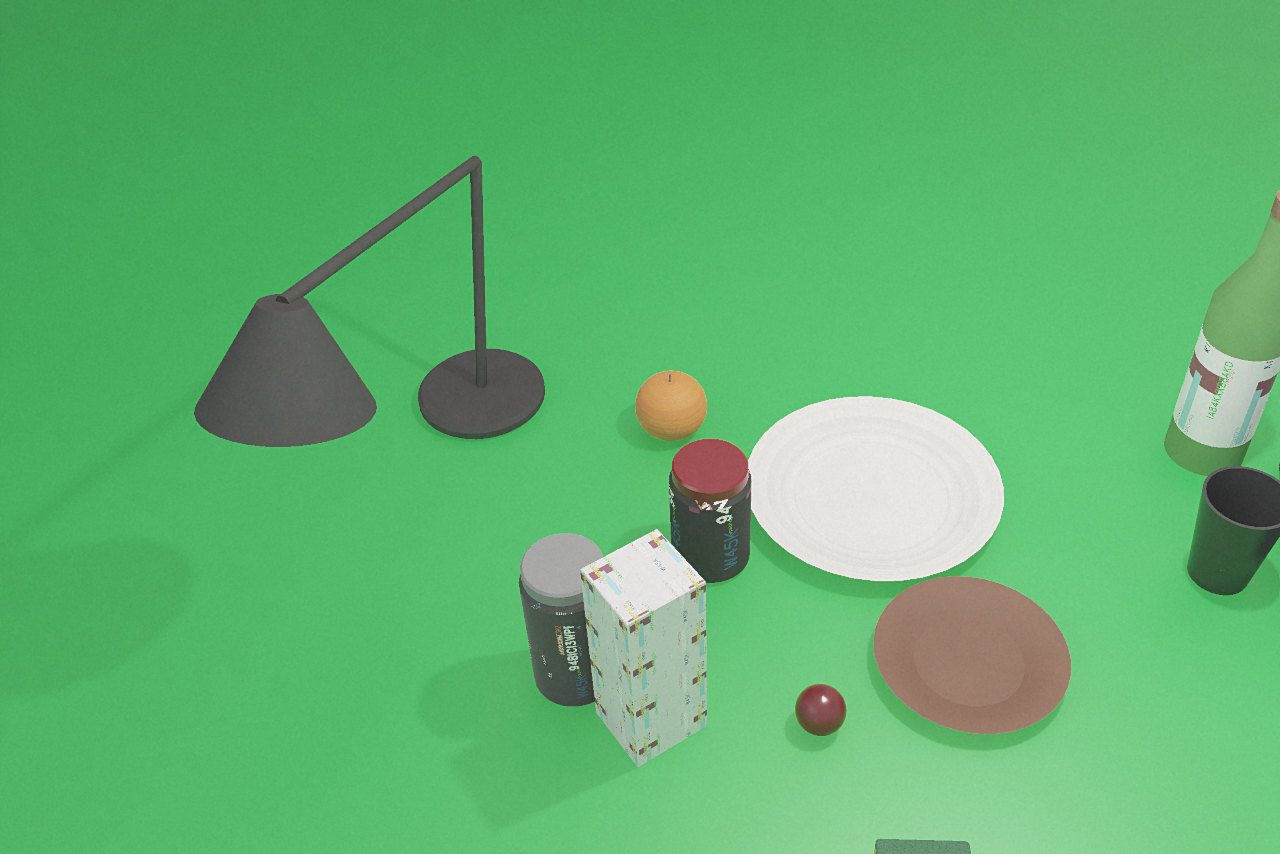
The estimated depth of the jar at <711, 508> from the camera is 1128 mm.
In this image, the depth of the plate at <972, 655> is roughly 1128 mm.
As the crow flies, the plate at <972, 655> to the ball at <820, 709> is 165 mm.
